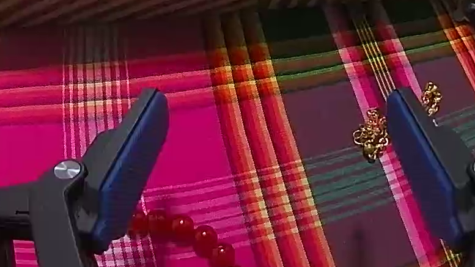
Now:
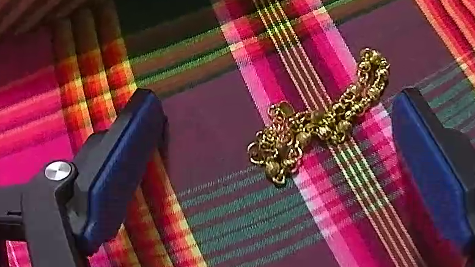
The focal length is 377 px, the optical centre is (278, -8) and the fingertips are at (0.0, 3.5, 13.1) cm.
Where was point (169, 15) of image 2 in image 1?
[301, 34]
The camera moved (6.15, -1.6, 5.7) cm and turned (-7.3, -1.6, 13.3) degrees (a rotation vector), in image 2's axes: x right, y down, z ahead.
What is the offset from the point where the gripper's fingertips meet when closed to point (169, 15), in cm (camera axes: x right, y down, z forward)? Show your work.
In image 1: (301, 34)
Lens distortion: small
With the camera's turn undone = (301, 34) rotated by (7.3, 1.6, -13.3) degrees = (315, -21)
Disparity in x = 315 - 169 = 146 px
Pixels from centre = 315 - 278 = 37 px
Depth = (focal length × move right - pixels from centre × move ahead) / disparity = (377 × 6.15 - 37 × 5.7) / 146 = (2318.55 - 210.9) / 146 = 2107.65 / 146 = 14.4 cm
Right of the camera ≈ -4.4 cm
Down from the camera ≈ 0.9 cm
From the fingertips = (right, down, depth) - fingertips = (-4.4, 0.9, 14.4) - (0.0, 3.5, 13.1) = (-4.4, -2.6, 1.3) cm
Between the fingers? no
